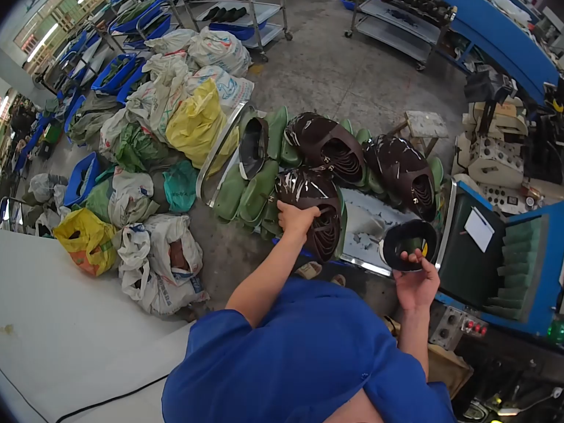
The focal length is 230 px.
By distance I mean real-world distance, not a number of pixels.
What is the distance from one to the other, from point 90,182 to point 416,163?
2.473m

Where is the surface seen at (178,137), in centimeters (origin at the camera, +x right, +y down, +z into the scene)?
(-67.2, -47.2, 129.5)

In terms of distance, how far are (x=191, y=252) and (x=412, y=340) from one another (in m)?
1.368

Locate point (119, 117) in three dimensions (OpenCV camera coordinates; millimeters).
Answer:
(-1412, -810, 1446)

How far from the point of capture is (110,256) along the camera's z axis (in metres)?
1.374

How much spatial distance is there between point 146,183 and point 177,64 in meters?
0.974

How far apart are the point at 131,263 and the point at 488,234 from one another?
6.823ft

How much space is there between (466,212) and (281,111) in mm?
1042

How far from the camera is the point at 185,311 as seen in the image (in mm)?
1492

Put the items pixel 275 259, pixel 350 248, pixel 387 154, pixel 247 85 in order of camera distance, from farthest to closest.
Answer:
pixel 247 85, pixel 350 248, pixel 387 154, pixel 275 259

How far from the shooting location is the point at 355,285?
150.2 cm

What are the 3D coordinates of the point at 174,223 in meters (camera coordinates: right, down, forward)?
(-0.730, 0.078, 1.402)

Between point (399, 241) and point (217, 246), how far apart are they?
1.395m

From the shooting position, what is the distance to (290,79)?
1957 mm

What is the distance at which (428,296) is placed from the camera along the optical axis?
0.390 meters

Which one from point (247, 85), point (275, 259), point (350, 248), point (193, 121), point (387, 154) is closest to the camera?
point (275, 259)

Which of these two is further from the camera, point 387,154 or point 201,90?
point 201,90

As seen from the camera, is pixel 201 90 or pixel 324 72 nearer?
pixel 201 90

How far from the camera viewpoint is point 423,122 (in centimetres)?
126.2

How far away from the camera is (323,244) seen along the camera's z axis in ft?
2.083

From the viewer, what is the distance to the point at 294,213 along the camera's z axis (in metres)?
0.604

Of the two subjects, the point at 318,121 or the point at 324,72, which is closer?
the point at 318,121

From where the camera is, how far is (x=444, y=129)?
1.247 meters
